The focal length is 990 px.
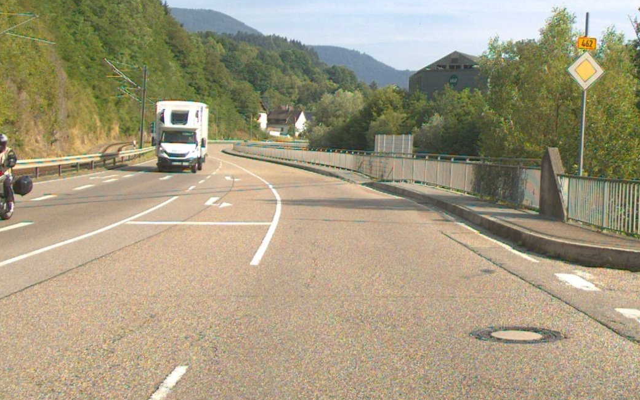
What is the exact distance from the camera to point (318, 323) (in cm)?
911

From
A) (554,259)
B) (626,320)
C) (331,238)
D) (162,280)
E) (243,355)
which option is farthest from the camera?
(331,238)

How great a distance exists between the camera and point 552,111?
25.3 m

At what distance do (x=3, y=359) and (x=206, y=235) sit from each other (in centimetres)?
1144

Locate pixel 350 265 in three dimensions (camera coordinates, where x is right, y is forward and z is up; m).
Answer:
(0.42, 13.88, -0.87)

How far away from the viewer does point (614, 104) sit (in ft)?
80.4

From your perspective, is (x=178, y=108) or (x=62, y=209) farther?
(x=178, y=108)

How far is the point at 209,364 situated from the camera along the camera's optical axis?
7.37m

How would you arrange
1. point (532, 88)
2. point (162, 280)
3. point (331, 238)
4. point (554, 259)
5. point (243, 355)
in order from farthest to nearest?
1. point (532, 88)
2. point (331, 238)
3. point (554, 259)
4. point (162, 280)
5. point (243, 355)

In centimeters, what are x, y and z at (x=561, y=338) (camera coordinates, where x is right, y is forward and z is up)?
(207, 848, -114)

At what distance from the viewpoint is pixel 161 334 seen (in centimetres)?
868

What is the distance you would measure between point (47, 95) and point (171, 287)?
6907 cm

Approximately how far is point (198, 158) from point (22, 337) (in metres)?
47.4

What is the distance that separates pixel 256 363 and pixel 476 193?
23.2 m

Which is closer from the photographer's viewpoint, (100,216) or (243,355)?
(243,355)

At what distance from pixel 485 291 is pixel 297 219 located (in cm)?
1256

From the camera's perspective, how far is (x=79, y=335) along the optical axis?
8.69 m

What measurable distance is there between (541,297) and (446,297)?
105 cm

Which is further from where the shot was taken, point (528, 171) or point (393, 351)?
point (528, 171)

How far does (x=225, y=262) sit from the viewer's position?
14.2 meters

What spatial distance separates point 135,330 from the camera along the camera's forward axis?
8.93 meters

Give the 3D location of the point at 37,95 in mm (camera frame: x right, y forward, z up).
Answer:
(-19963, 72710, 7138)

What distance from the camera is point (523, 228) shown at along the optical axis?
18.1 m
